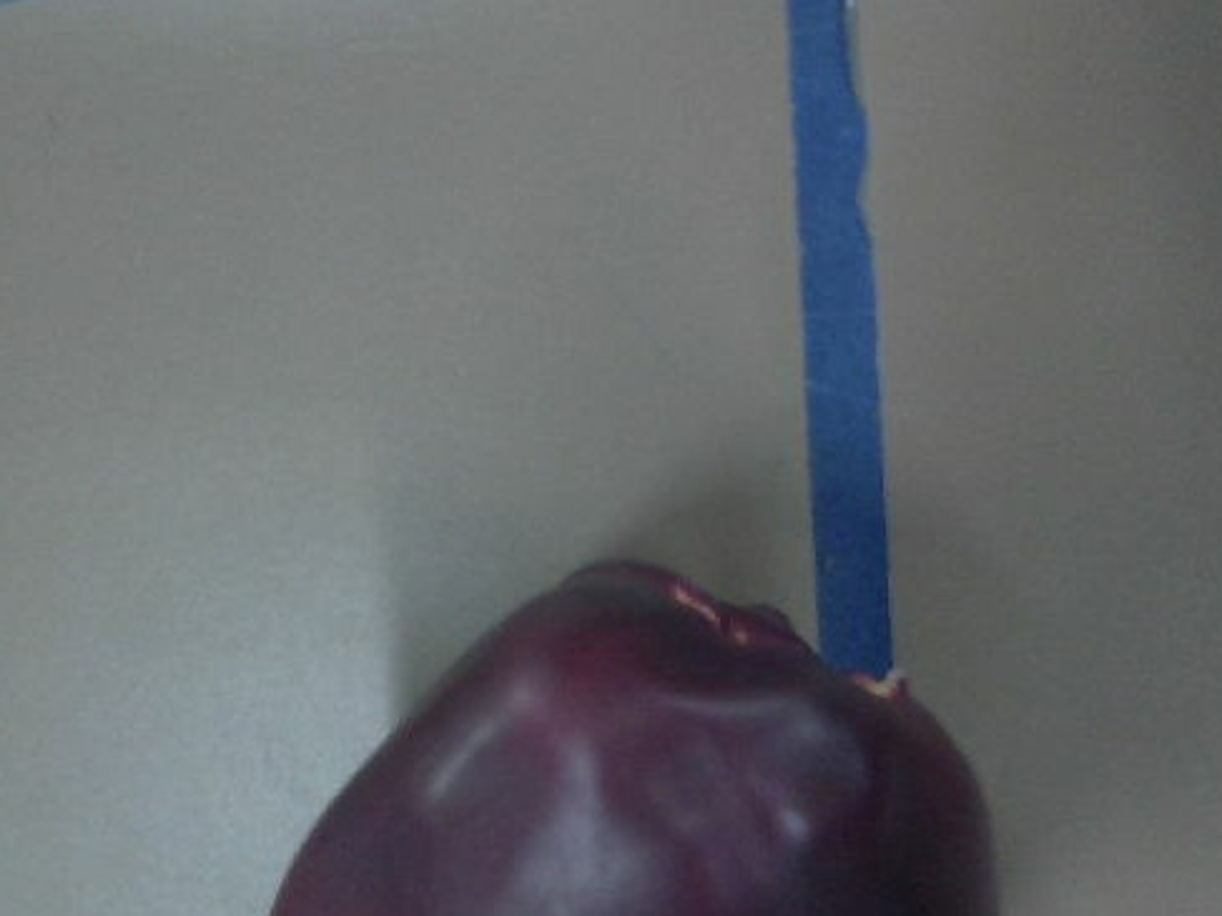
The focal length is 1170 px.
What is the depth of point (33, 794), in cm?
19.1
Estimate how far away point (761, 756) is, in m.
0.15
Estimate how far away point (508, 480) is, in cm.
17.4
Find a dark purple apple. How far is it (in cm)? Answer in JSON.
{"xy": [653, 882], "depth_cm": 13.9}
